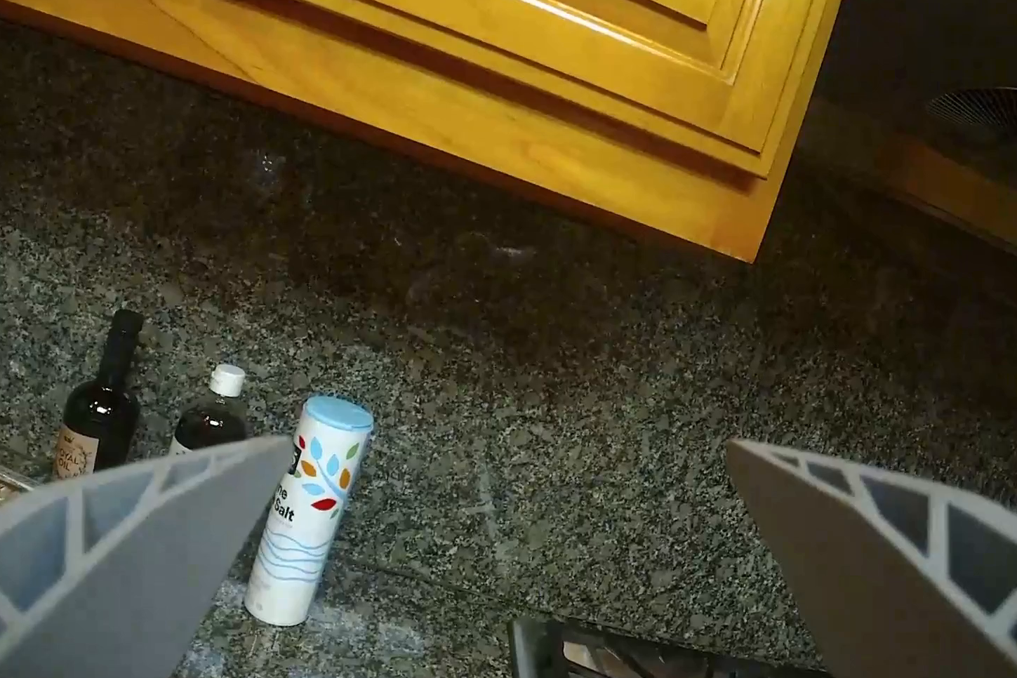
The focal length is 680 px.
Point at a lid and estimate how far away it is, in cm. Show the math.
Location: (335, 413)
Opposite edges: (306, 400), (372, 426)
Apparent span = √((372 − 306)² + (426 − 400)²) = 71 px
Physical span ≈ 6.5 cm
Depth = focal length × physical span / apparent span = 680 × 6.5 / 71 = 62.3 cm
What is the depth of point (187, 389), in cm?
72.3
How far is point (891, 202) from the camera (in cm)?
80.3
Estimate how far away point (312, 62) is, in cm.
43.9
